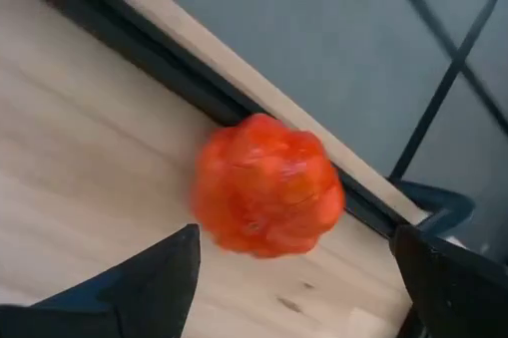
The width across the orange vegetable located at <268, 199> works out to 7.7 cm.
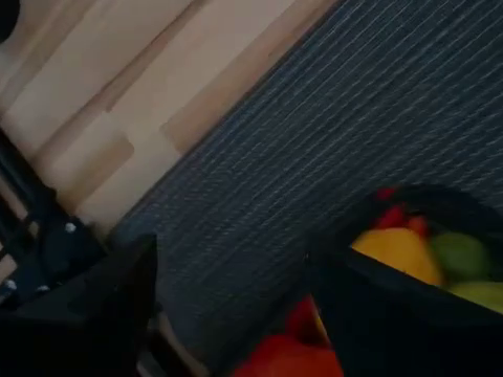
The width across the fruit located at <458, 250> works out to 2.8 cm.
